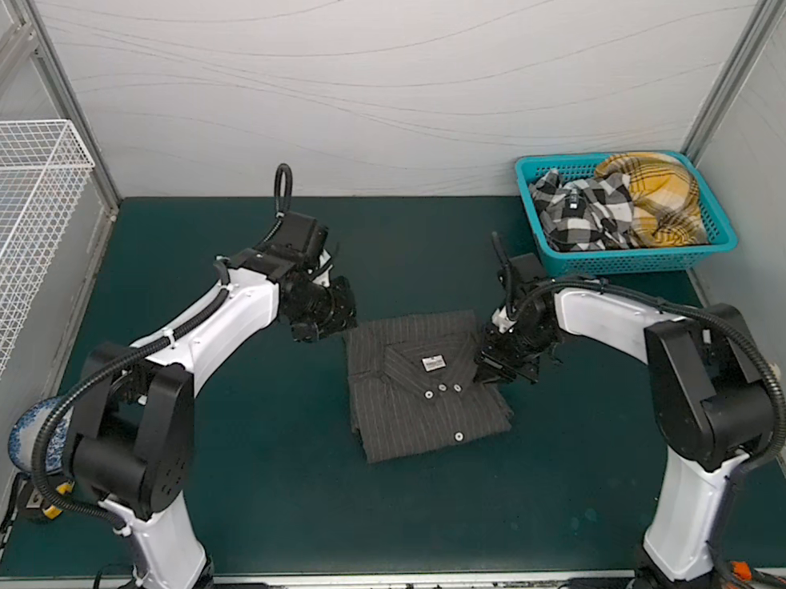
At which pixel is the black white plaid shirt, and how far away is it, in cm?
(595, 212), 109.1 cm
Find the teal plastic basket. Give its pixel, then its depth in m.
(643, 211), 1.106 m
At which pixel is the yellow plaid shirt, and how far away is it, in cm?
(666, 197), 109.3 cm
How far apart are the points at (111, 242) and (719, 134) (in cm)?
121.3
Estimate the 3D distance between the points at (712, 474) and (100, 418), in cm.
55.4
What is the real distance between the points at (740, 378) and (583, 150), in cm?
74.4
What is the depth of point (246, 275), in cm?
65.4
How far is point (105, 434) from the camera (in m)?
0.49
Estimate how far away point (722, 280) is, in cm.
104.8
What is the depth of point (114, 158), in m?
1.19
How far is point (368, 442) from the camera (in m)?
0.86
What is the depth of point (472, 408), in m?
0.91
